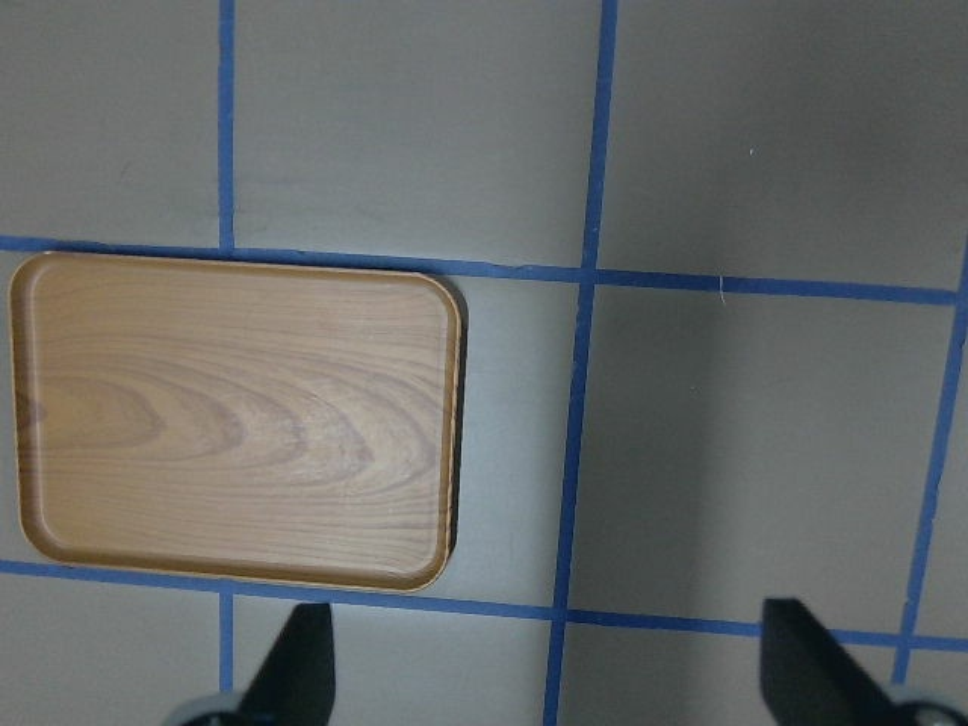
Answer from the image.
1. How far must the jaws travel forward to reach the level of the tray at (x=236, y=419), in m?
approx. 0.330 m
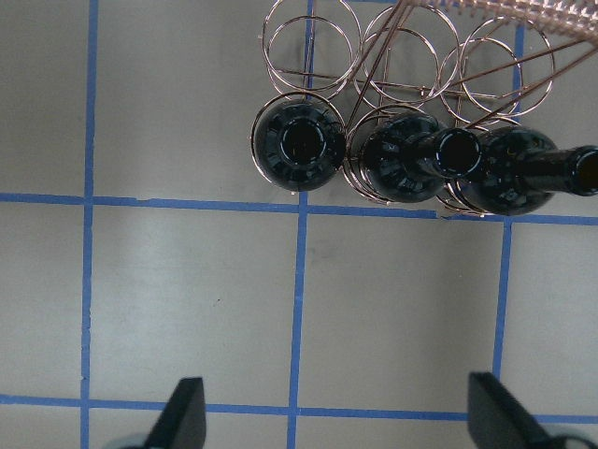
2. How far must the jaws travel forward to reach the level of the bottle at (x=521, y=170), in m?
approx. 0.151 m
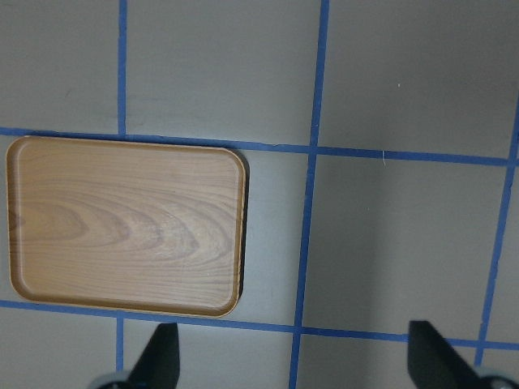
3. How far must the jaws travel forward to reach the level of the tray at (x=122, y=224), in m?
approx. 0.335 m
